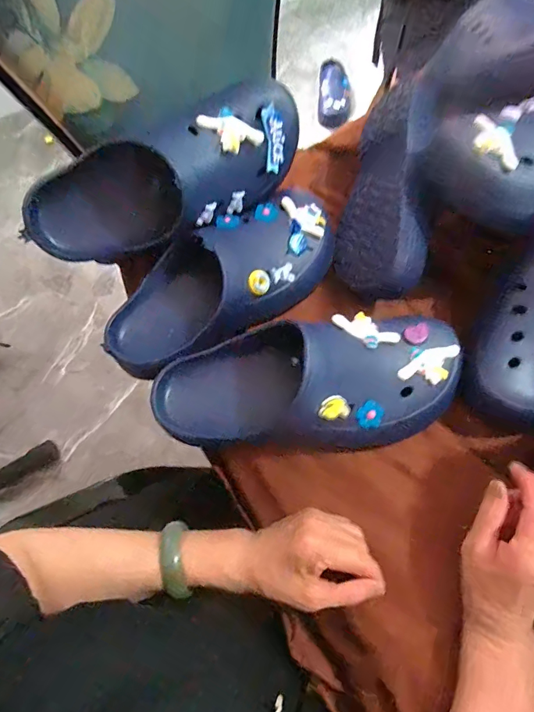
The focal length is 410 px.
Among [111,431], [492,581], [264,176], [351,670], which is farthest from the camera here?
[111,431]

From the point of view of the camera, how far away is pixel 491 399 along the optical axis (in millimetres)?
403

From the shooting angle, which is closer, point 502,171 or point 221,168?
point 502,171

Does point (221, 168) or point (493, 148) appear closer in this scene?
point (493, 148)

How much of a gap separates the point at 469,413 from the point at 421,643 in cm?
21.4

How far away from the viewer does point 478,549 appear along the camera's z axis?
332 millimetres

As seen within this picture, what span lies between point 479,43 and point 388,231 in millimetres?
232

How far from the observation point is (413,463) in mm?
409

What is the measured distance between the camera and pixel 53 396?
106.2cm

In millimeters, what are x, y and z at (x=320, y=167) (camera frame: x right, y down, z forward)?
(73, -258, 563)

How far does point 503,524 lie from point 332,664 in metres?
0.191

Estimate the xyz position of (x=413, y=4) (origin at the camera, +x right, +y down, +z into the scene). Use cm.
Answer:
(24.3, -58.2, 68.4)

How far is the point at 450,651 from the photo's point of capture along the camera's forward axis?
345mm

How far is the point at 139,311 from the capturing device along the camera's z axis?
0.448 m

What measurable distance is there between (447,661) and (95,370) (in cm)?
97.6

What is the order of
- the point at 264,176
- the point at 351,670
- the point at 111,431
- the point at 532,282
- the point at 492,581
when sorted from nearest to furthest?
the point at 492,581 < the point at 351,670 < the point at 532,282 < the point at 264,176 < the point at 111,431

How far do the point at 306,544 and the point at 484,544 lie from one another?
0.142 m

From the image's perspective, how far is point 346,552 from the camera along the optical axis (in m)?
0.339

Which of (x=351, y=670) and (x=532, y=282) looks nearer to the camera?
(x=351, y=670)

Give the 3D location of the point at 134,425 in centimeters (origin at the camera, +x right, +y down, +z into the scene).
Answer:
(-33.7, 17.6, 104.6)

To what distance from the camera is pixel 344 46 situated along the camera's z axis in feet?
5.164

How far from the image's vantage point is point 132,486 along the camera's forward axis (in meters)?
0.606

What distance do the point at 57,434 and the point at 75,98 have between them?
2.694ft
